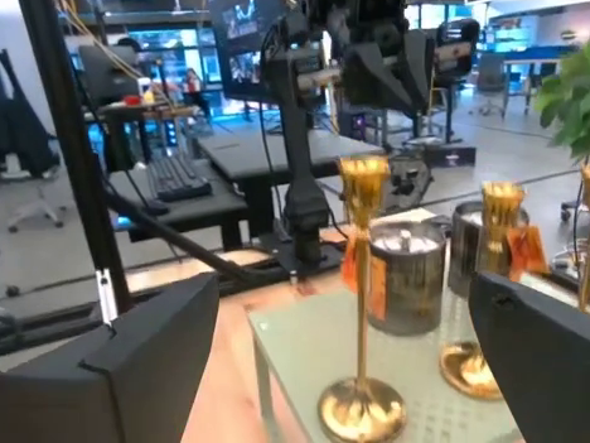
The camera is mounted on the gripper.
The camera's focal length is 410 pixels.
measured fingertip distance to the paper tag near [530, 261]: 0.35 m
